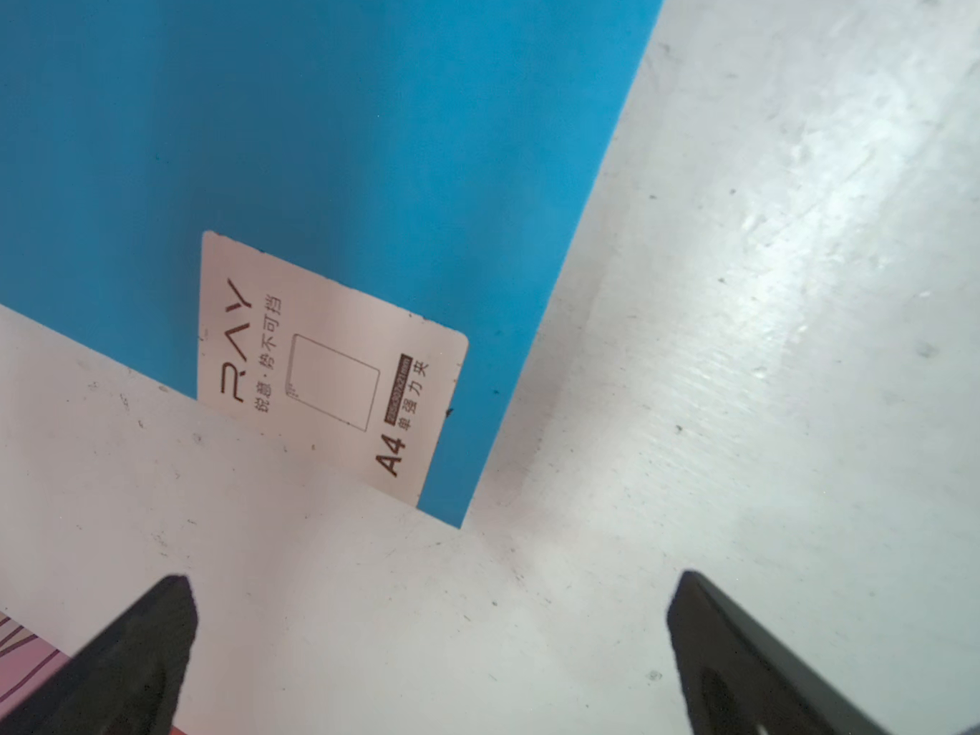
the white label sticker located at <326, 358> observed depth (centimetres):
13
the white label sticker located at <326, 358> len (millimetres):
79
